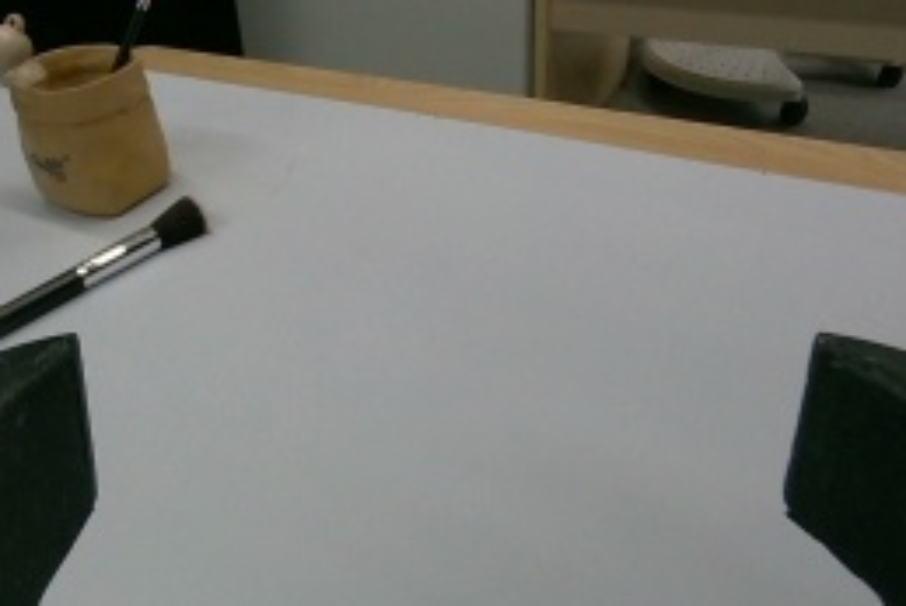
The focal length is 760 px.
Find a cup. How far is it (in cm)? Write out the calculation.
Pixel: (96, 148)
Endpoints: (22, 148), (154, 115)
Size in pixels = √((154 − 22)² + (148 − 115)²) = 136 px
Real size ≈ 7.5 cm
Distance = focal length × real size / size in pixels = 760 × 7.5 / 136 = 41.9 cm
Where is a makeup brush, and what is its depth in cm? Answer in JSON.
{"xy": [176, 225], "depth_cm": 39.8}
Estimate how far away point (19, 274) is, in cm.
39.6
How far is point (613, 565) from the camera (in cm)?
22.8
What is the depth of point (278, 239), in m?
0.399
